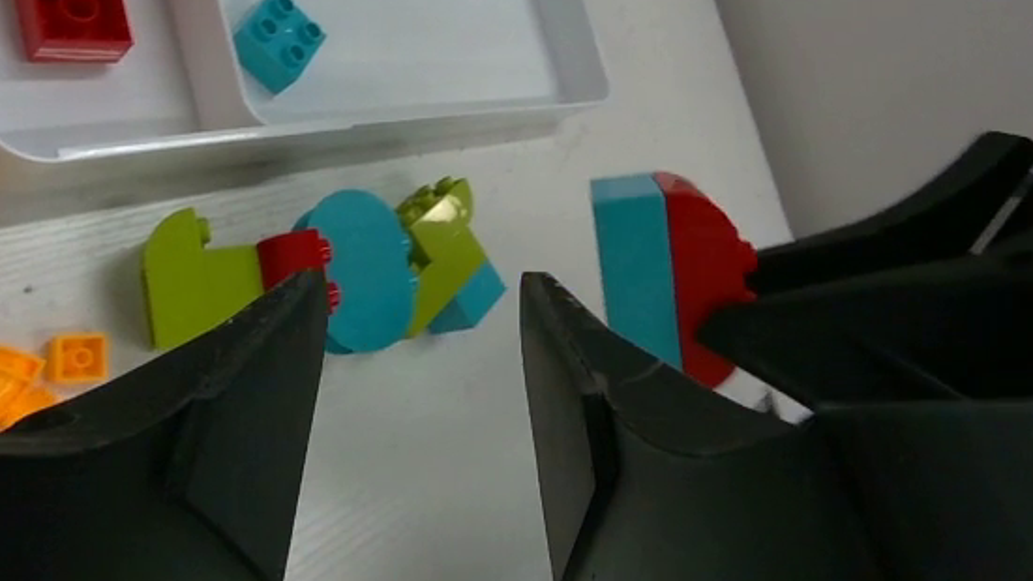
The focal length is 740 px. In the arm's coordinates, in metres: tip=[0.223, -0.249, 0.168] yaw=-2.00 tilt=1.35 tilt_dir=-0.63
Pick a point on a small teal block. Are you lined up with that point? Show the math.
Small teal block: pixel (276, 38)
Where the gripper would land, going straight down: (138, 380)
Error right in the image ≈ 0.026 m
Error up in the image ≈ 0.145 m
Image right, in the arm's axes = (cos(yaw), sin(yaw)) = (cos(-2.00), sin(-2.00)) = (-0.416, -0.909)
Image up, in the arm's axes = (-sin(yaw), cos(yaw)) = (0.909, -0.416)
Move = error right · image right + error up · image up = 0.026 · (-0.416, -0.909) + 0.145 · (0.909, -0.416) = (0.121, -0.084) m
Goal = tip + move = (0.223, -0.249) + (0.121, -0.084) = (0.344, -0.333) m
Distance to move = √(0.121² + (-0.084)²) = 0.147 m
Lined up (within 0.02 m)? 0.147 ≥ 0.02, so no
